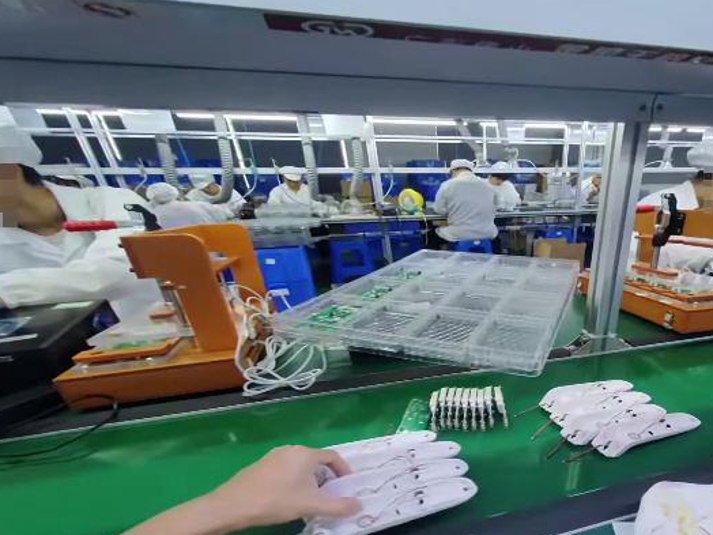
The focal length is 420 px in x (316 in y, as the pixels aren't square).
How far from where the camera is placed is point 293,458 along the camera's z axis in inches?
12.78

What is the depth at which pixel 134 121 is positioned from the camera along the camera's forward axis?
3.683 metres

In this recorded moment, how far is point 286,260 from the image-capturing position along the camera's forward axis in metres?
3.189

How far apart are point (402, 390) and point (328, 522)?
17.77 inches

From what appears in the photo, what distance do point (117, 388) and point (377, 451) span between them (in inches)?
15.35

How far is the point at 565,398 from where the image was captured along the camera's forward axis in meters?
0.466

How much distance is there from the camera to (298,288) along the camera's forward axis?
3022 millimetres

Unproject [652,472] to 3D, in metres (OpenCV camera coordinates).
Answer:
(0.283, 0.268, 0.317)

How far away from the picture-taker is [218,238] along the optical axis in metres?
0.975

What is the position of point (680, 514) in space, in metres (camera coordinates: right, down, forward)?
(0.248, 0.260, 0.238)

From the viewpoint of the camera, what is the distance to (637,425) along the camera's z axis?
15.02 inches

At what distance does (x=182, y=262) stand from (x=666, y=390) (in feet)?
3.292

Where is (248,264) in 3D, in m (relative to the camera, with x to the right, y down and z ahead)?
(-0.205, 0.001, 0.986)

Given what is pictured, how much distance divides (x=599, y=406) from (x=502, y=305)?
0.264 m

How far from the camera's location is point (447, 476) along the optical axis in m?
0.348

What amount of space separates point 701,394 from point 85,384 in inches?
44.67

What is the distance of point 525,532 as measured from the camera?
27.7 cm
